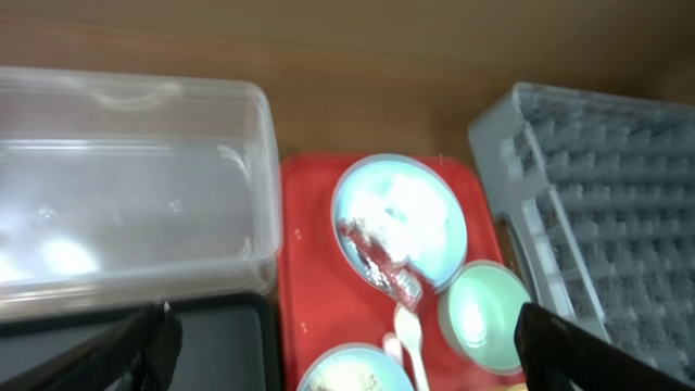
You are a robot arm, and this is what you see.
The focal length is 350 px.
How far to the side of the end effector does the mint green bowl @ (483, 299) lie? Give it in inches. Roughly is fine. Digits only. Positive means right. Answer: 7
What distance along the pointing axis separates the jaws from the mint green bowl? Give it in inches. Roughly is fine. Digits only. Answer: 11
